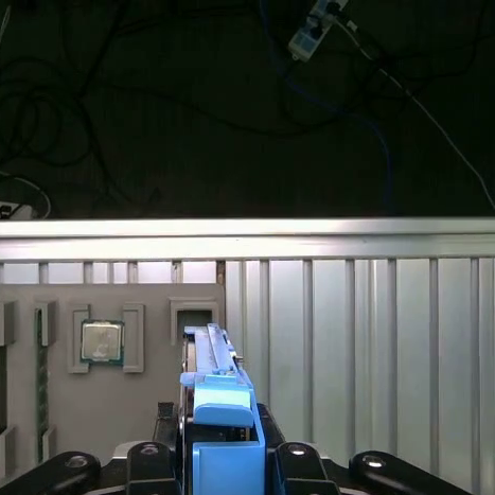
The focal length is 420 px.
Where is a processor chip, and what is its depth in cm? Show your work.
Pixel: (101, 336)
Edge pixels: (82, 341), (122, 341)
Size in pixels = 122 - 82 = 40 px
Physical size ~ 3.4 cm
Depth = focal length * physical size / size in pixels = 420 * 3.4 / 40 = 35.7 cm
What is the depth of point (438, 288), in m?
0.39
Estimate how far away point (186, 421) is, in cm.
13.4
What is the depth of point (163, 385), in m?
0.37
